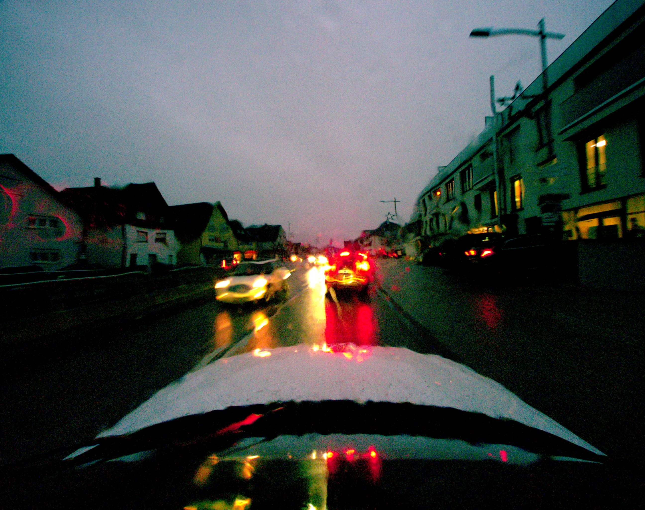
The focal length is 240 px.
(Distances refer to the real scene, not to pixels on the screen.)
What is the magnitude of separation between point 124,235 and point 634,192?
1651 inches

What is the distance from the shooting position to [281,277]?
9.64 meters

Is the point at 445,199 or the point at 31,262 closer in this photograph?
the point at 31,262

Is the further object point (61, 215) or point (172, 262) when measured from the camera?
point (172, 262)

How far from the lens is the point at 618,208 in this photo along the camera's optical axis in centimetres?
1018

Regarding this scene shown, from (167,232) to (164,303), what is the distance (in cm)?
3473

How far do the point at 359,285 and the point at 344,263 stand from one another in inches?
38.9

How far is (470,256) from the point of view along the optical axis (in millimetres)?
9937

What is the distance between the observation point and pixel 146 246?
32.7 meters

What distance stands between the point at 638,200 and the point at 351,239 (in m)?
11.4

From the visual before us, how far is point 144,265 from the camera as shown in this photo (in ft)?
106

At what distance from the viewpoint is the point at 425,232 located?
36.5m

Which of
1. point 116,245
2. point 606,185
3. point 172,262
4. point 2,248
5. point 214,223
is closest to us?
point 606,185

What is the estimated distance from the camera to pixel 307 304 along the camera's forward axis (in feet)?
24.9

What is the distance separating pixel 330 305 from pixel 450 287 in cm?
519

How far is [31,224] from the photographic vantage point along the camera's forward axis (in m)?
20.2

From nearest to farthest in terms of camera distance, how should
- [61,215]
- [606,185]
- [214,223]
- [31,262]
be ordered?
1. [606,185]
2. [31,262]
3. [61,215]
4. [214,223]

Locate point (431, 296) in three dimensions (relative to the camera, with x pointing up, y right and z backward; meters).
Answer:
(-1.37, 3.43, -7.90)

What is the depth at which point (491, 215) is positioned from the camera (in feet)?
62.8

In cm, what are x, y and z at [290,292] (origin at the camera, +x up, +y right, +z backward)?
(-177, -170, -1118)

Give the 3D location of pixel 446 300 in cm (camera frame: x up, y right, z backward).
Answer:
(-137, 349, -705)

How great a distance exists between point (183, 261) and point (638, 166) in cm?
4964
